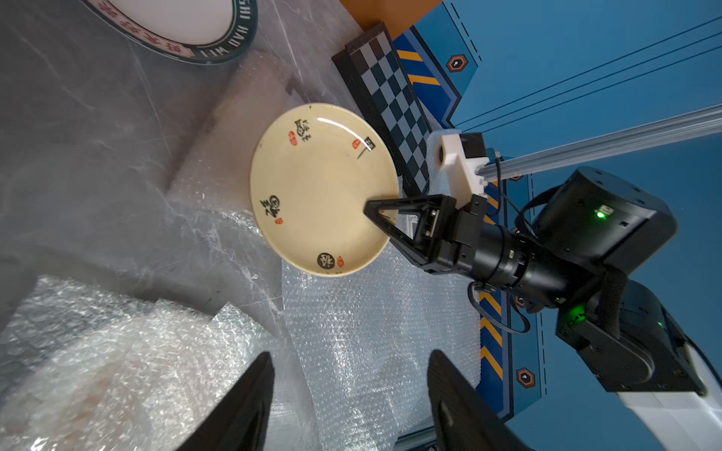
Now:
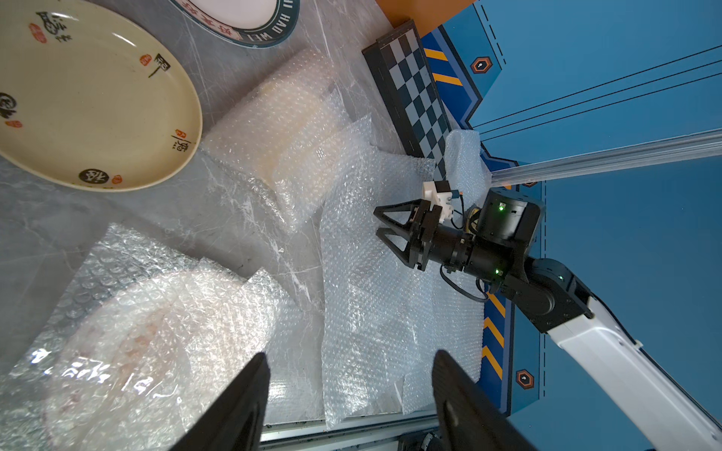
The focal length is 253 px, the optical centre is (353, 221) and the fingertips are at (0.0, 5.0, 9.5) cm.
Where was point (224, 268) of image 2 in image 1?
[185, 308]
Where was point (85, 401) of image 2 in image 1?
out of view
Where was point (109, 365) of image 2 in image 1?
[48, 439]
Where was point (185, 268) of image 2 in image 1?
[139, 313]
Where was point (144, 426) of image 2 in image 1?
out of view
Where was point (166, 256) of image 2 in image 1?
[114, 303]
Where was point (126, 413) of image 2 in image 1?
out of view
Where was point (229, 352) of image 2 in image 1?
[197, 400]
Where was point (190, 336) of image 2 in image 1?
[149, 389]
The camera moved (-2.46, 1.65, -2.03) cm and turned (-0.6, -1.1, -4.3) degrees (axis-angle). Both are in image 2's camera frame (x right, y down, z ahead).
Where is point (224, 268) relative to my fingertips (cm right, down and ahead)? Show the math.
Match in image 1: (185, 308)
Lens distortion: small
Without the rotation = (185, 308) rotated by (0.6, 1.1, 4.3) degrees = (187, 292)
Disparity in x = 187 − 224 = -37 px
Pixels from centre = 187 − 353 = -166 px
Depth = (focal length × move right − pixels from centre × move ahead) / disparity = (253 × (-2.46) − (-166) × (-2.03)) / (-37) = (-622.38 − 336.98) / (-37) = -959.36 / (-37) = 25.9 cm
Right of the camera ≈ -13.2 cm
Down from the camera ≈ 4.5 cm
Offset = (right, down, depth) − fingertips = (-13.2, 4.5, 25.9) − (0.0, 5.0, 9.5) = (-13.2, -0.5, 16.4) cm
Is that point where the fingertips would close? no
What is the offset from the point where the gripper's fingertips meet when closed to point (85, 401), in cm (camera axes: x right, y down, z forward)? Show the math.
Match in image 1: out of view, so can't triangulate
Depth ≈ 18.9 cm
Right of the camera ≈ -20.1 cm
Down from the camera ≈ 12.7 cm
Offset = (right, down, depth) − fingertips = (-20.1, 12.7, 18.9) − (0.0, 5.0, 9.5) = (-20.1, 7.7, 9.4) cm
Is that point where the fingertips would close? no
